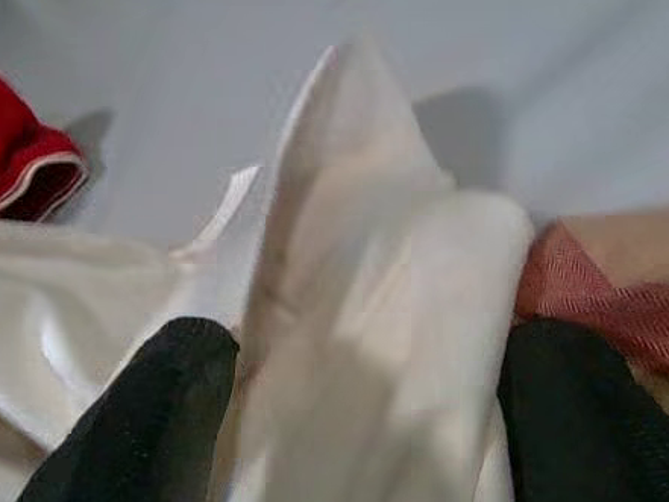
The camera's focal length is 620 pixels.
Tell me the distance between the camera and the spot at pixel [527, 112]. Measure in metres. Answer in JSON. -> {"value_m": 0.176}
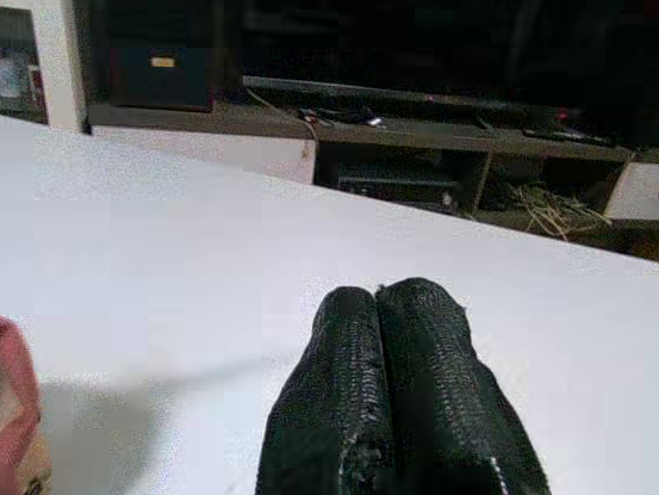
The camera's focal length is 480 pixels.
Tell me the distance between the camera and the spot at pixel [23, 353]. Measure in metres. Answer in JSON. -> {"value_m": 0.173}
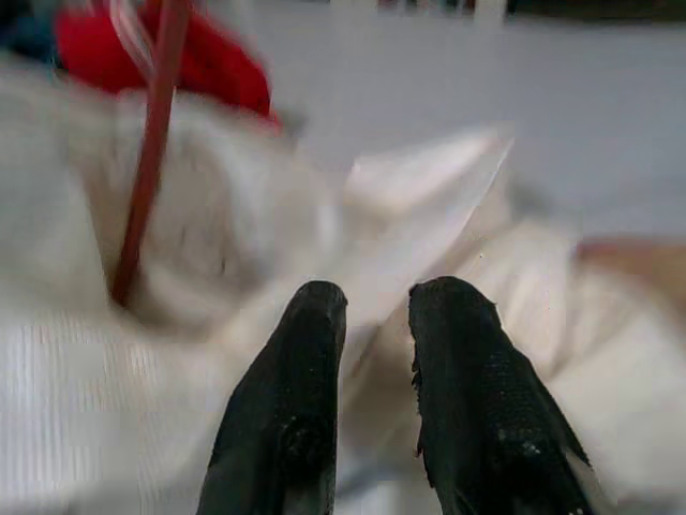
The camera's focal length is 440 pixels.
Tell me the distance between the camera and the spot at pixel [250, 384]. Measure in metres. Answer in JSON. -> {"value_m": 0.070}
